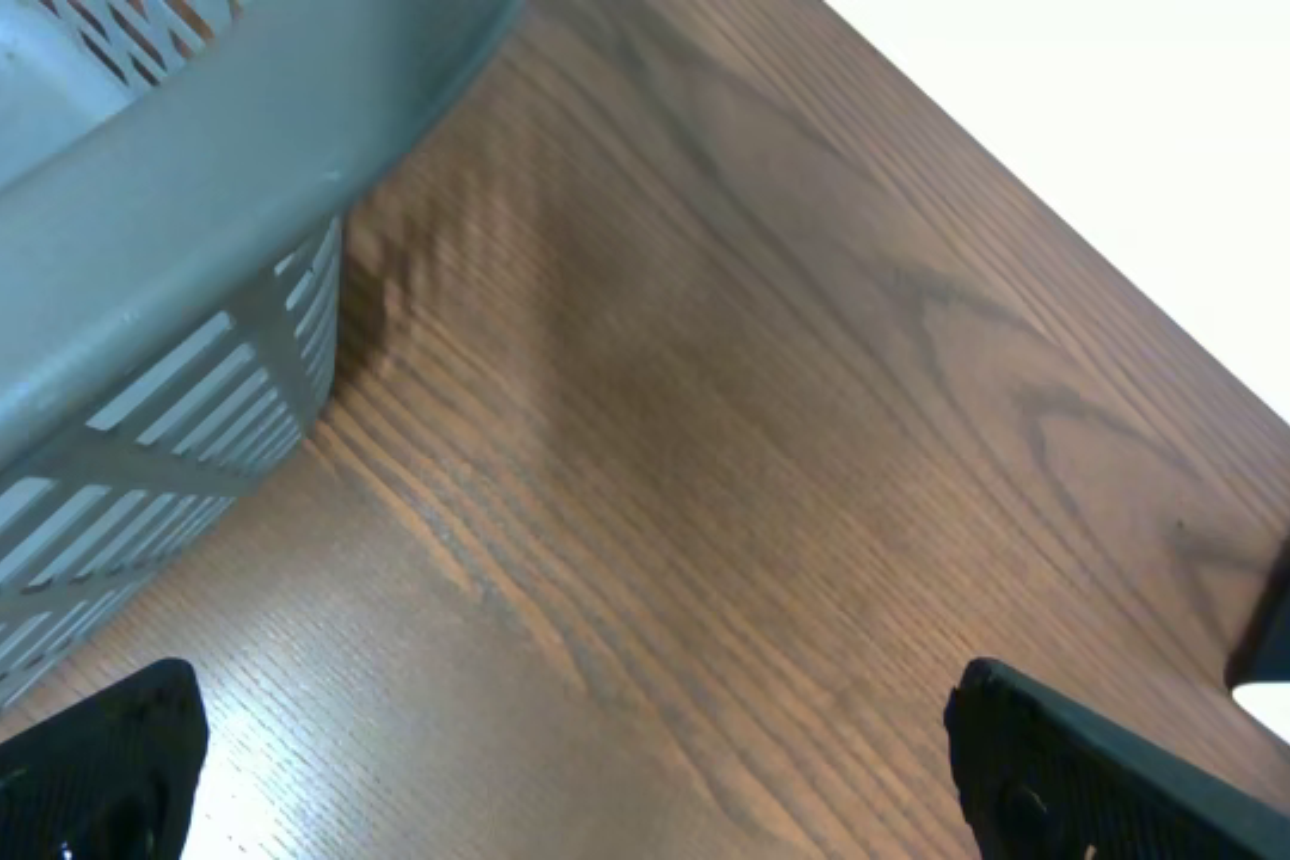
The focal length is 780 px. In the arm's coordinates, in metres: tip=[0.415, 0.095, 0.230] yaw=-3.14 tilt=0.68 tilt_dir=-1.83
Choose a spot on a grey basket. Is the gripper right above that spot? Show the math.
Grey basket: at (68, 271)
Spot straight below the gripper: (447, 620)
Offset right in the picture ≈ -0.056 m
Offset up in the picture ≈ 0.046 m
Picture right, in the arm's axes = (cos(yaw), sin(yaw)) = (cos(-3.14), sin(-3.14)) = (-1.000, -0.002)
Picture up, in the arm's axes = (-sin(yaw), cos(yaw)) = (0.002, -1.000)
Move = offset right × picture right + offset up × picture up = -0.056 × (-1.000, -0.002) + 0.046 × (0.002, -1.000) = (0.056, -0.046) m
New position = tip + move = (0.415, 0.095) + (0.056, -0.046) = (0.471, 0.049) m
Distance to move = √(0.056² + (-0.046)²) = 0.072 m
Lined up (within 0.02 m)? 0.072 ≥ 0.02, so no
